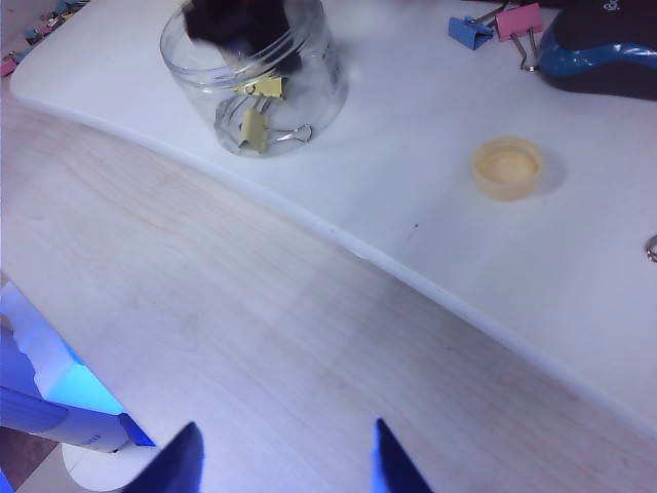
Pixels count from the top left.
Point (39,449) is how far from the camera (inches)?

47.1 in, roughly.

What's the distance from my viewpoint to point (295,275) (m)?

Estimated at 0.321 m.

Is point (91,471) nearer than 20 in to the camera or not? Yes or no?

no

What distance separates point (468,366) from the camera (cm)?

Estimated at 25.7 cm.

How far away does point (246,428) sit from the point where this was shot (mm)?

Point (246,428) sits about 275 mm away.

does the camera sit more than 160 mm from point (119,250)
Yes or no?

yes

